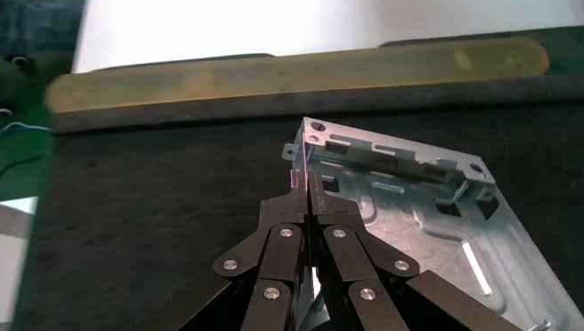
Operator: If I'm looking through this camera, how far away is the black felt floor at x=151, y=227? In millimeters, please.
Robot: 283 millimetres
Operator: Find the difference in distance from the camera, the spot at pixel x=42, y=50 versus the spot at pixel x=229, y=105. In millimeters, please.
Robot: 966 millimetres
Operator: Is the spot at pixel x=421, y=152 more than 100 millimetres from where the picture was taken? True or false?
Robot: true
Operator: Find out if the spot at pixel x=519, y=56 is farther than 700 millimetres from the camera
True or false?
Robot: false
Operator: Tell me the distance from the viewpoint to the spot at pixel x=89, y=152. In millimeters, please.
Robot: 319 millimetres
Operator: If I drew a straight line from the spot at pixel x=89, y=152 to the black felt floor at x=151, y=227, how long would it be? In millimeters, please.
Robot: 94 millimetres
Operator: Is distance camera to the spot at pixel x=110, y=109 smaller than 200 millimetres? True or false?
Robot: false
Operator: Does the spot at pixel x=165, y=170 fall at a range of less than 170 millimetres from the camera? True or false?
Robot: false
